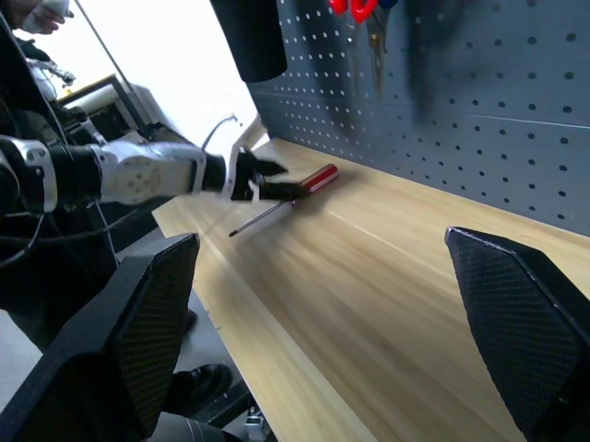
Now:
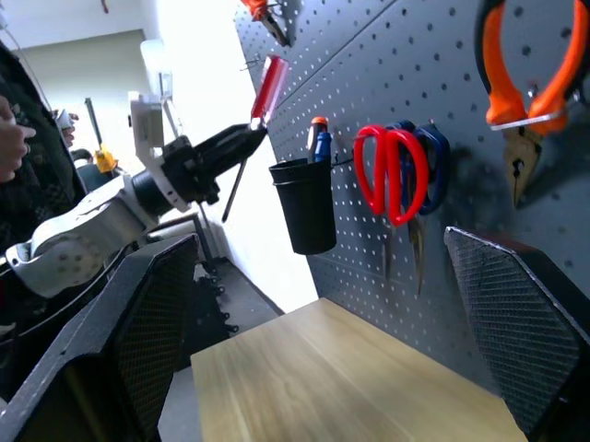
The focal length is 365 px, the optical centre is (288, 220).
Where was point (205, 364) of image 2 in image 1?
[169, 215]
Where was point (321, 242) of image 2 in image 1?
[271, 67]
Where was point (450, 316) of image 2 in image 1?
[406, 125]
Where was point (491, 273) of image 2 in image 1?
on the gripper
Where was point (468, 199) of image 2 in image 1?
out of view
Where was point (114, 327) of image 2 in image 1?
on the gripper
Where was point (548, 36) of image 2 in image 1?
out of view
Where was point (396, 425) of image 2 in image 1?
[362, 228]
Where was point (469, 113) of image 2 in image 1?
out of view
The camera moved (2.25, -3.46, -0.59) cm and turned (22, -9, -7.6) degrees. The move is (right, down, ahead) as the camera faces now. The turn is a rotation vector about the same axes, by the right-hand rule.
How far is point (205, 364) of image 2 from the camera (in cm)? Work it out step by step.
In image 1: (169, 215)
Lens distortion: small
With the camera's turn undone = (169, 215) rotated by (-22, 9, 7.6) degrees = (217, 346)
Disparity in y = 346 - 364 = -18 px
Pixels from centre = 346 - 220 = 126 px
Depth = (focal length * move down - pixels from centre * move ahead) / disparity = (365 * (-3.46) - 126 * (-0.59)) / (-18) = (-1262.9 - (-74.34)) / (-18) = -1188.56 / (-18) = 66.0 cm
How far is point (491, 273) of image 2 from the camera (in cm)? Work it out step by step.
In image 1: it moves with the camera, so can't triangulate
Depth: about 8.2 cm
